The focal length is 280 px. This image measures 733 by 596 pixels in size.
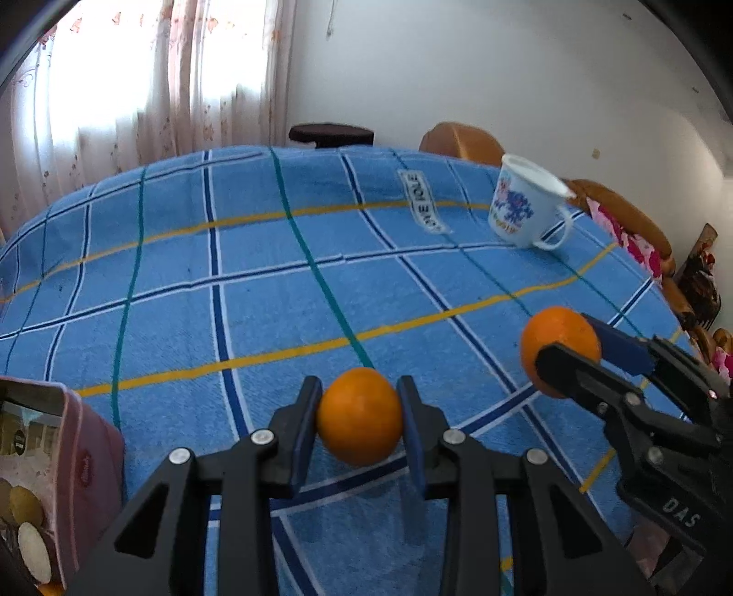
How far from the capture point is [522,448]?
0.13m

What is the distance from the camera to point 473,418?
140 mm

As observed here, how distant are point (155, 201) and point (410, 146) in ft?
7.59

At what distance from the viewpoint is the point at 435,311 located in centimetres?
19.6

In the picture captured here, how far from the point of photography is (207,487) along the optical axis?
62mm

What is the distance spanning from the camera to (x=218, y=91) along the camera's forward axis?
3.428 ft

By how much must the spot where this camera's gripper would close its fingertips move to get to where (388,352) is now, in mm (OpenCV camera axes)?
(19, -12, 36)

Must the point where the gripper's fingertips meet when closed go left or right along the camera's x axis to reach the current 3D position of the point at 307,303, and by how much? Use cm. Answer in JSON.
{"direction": "left", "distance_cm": 3.4}

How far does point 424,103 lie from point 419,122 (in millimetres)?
175

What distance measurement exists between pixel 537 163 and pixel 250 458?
109.95 inches

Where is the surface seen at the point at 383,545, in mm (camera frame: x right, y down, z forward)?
(11, 101, 91)

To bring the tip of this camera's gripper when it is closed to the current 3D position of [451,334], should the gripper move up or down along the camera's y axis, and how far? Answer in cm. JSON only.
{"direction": "up", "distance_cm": 2.1}

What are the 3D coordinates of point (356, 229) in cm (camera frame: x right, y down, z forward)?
(-0.2, -8.1, 26.0)

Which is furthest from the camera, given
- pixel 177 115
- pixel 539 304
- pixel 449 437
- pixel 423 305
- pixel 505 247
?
pixel 177 115

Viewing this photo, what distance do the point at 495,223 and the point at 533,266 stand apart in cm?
7.9

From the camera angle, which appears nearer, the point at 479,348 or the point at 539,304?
the point at 479,348

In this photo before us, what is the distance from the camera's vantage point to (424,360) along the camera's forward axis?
0.17 metres

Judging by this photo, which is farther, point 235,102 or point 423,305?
point 235,102

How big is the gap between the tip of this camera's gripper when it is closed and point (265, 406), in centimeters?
4.8

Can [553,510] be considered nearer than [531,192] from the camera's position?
Yes

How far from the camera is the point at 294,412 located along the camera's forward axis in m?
0.09

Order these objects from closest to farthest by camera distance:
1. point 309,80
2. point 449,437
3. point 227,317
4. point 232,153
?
point 449,437
point 227,317
point 232,153
point 309,80

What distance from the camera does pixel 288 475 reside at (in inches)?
2.59

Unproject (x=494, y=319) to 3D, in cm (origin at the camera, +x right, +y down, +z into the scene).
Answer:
(10.4, 0.4, 19.6)

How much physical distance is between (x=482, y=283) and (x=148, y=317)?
0.882ft

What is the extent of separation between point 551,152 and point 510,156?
2463mm

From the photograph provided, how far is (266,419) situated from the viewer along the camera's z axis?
12.6 centimetres
